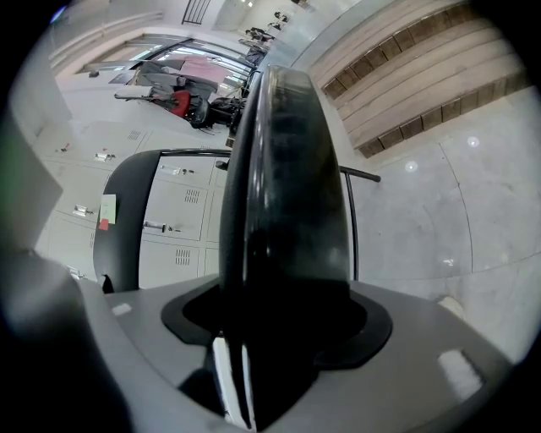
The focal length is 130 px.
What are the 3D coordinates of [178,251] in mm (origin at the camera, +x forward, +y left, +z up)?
(468, 410, -166)

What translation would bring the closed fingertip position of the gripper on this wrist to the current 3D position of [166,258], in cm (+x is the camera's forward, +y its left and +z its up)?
(32.7, 44.5, -13.8)

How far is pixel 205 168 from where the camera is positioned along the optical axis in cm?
61.4

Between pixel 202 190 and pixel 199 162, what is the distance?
16.4 cm

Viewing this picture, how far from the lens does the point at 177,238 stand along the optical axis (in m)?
0.48

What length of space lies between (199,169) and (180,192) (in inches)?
6.26

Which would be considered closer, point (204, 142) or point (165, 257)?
point (165, 257)

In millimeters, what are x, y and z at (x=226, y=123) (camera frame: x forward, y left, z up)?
(1103, 473, 927)

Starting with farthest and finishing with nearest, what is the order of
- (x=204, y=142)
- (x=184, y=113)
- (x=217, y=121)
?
(x=217, y=121) > (x=184, y=113) > (x=204, y=142)

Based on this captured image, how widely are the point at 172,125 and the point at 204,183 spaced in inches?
36.02

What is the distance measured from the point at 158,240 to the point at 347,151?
109.1 cm

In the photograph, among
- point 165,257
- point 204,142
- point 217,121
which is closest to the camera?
point 165,257

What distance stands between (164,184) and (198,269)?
42.4cm

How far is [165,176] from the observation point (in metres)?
0.49

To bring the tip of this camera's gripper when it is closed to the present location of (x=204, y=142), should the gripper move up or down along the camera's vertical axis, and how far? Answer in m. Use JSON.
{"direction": "up", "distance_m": 0.470}

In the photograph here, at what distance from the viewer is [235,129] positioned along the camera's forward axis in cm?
119.1

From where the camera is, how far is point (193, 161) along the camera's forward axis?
58.3 cm

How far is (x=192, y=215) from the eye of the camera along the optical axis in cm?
53.4

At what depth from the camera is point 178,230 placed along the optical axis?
1.600 feet

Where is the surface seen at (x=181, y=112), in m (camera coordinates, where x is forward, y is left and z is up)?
(0.789, 0.797, 0.874)

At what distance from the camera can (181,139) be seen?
565 millimetres

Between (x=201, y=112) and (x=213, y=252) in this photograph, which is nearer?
(x=213, y=252)

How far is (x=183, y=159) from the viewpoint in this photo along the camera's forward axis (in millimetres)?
555

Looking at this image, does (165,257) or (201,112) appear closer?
(165,257)

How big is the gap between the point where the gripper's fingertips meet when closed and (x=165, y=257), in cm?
57.1

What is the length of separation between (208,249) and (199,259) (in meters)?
0.06
